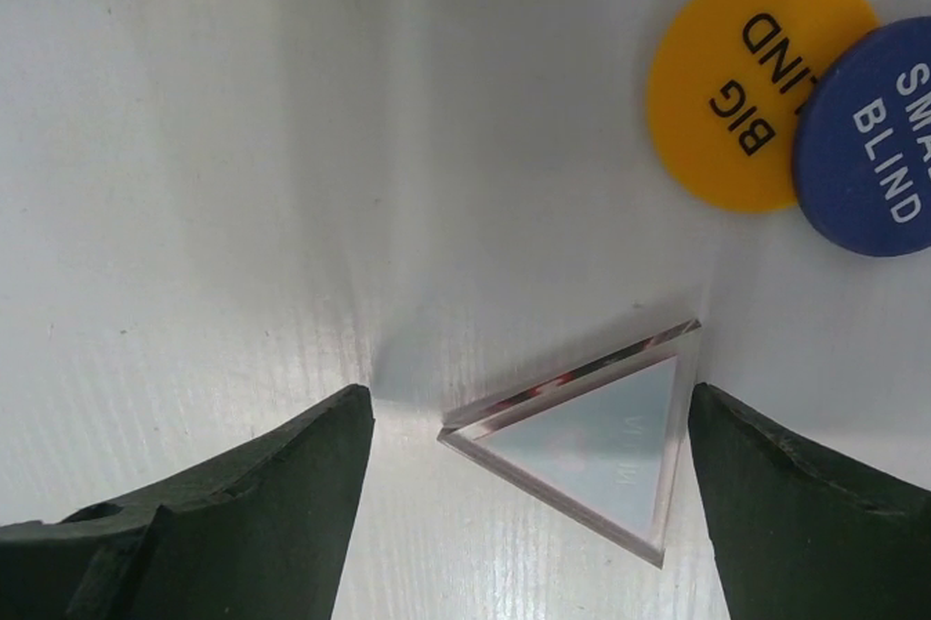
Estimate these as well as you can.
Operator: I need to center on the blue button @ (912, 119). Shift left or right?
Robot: right
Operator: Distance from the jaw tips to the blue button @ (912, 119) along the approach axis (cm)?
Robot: 2.5 cm
